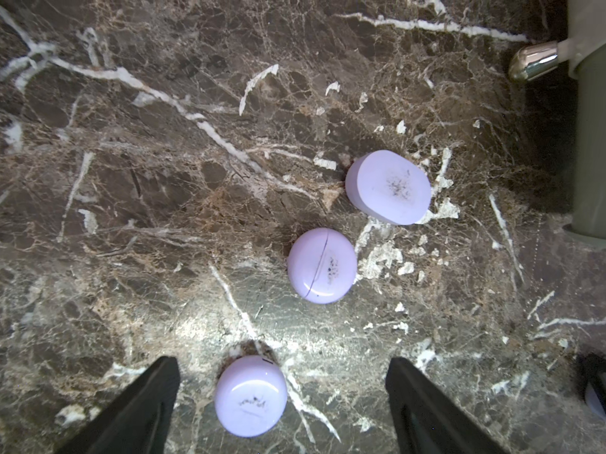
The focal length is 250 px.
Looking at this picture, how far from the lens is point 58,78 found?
0.456 feet

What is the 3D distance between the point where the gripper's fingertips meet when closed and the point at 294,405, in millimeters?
127

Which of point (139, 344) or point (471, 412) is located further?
point (471, 412)

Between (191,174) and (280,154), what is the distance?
62 mm

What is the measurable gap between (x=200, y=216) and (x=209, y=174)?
0.090 feet

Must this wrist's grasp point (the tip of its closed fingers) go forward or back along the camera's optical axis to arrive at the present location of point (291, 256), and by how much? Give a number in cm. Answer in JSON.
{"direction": "forward", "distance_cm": 7.8}

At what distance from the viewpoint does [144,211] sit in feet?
0.515

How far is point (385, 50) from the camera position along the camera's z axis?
0.197 meters

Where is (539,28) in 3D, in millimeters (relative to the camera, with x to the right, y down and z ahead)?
(202, -160, 236)

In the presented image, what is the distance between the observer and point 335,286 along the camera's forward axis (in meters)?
0.175

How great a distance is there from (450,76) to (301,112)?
0.422 feet

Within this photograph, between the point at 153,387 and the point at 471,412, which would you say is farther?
the point at 471,412

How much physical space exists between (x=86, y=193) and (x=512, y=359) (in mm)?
372

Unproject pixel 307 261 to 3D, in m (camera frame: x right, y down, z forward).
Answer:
(0.002, 0.022, 0.169)

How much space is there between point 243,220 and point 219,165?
3.9cm

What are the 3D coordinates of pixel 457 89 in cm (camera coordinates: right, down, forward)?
(12.4, -10.4, 21.7)

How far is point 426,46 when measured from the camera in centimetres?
20.7

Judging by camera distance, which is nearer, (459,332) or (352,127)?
(352,127)

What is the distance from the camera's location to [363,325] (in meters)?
0.208

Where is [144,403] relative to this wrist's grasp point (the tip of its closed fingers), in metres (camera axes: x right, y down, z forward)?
(-0.038, -0.002, -0.025)

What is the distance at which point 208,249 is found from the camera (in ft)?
0.558

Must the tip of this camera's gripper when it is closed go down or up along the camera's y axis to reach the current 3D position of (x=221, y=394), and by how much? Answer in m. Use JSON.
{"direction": "down", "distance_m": 0.053}

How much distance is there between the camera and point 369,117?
197 mm

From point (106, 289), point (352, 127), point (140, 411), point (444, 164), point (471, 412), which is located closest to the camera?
point (140, 411)

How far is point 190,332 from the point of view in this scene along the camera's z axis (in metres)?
0.170

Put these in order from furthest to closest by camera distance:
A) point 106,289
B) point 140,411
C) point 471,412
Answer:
point 471,412 > point 106,289 > point 140,411

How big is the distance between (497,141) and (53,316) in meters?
0.353
